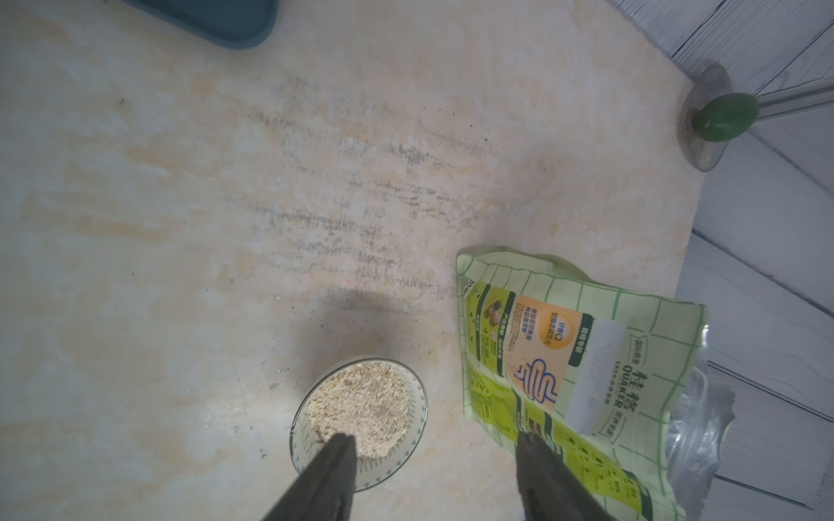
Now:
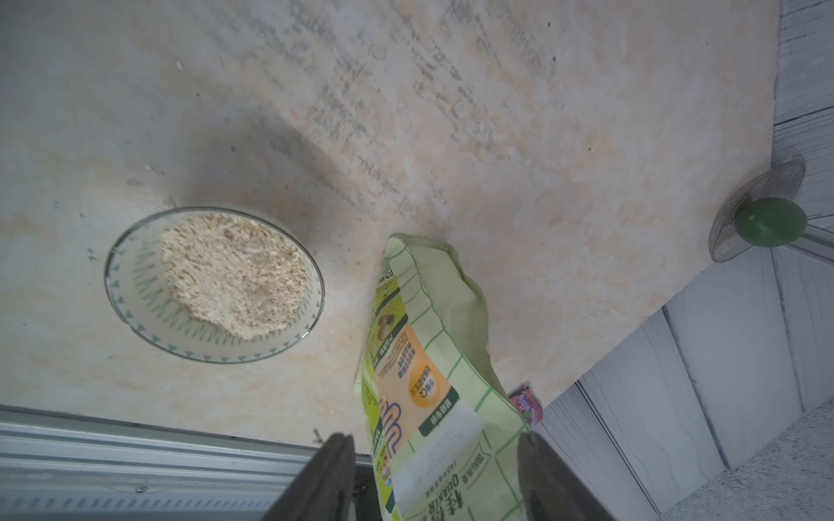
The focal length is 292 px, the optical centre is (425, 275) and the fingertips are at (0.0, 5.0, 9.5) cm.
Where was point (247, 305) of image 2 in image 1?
[380, 425]
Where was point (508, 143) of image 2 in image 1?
[487, 206]
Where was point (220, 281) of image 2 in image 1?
[355, 418]
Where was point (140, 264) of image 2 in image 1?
[303, 436]
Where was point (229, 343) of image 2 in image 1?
[374, 466]
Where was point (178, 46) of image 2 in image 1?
[274, 287]
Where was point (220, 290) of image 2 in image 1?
[357, 425]
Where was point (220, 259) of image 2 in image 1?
[350, 402]
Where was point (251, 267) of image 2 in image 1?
[371, 396]
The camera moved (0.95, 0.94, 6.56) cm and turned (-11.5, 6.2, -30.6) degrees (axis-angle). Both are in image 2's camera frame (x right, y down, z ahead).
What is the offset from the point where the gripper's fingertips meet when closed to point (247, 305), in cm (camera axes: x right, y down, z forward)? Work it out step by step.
Same point in image 1: (380, 425)
Lens distortion: small, but non-square pixels can throw off triangulation
Estimated depth ≈ 20.9 cm
Right of the camera ≈ -12.8 cm
Down from the camera ≈ 2.0 cm
Offset = (right, down, depth) - fingertips = (-12.8, 2.0, 20.9) - (0.0, 5.0, 9.5) = (-12.8, -3.0, 11.4) cm
If I closed now, would that point be between the fingertips? no
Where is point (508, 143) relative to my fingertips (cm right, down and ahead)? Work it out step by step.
Same point in image 1: (487, 206)
Lens distortion: small, but non-square pixels can throw off triangulation
Estimated depth ≈ 26.6 cm
Right of the camera ≈ 7.5 cm
Down from the camera ≈ -11.3 cm
Offset = (right, down, depth) - fingertips = (7.5, -11.3, 26.6) - (0.0, 5.0, 9.5) = (7.5, -16.3, 17.1) cm
If I closed now, would that point be between the fingertips? no
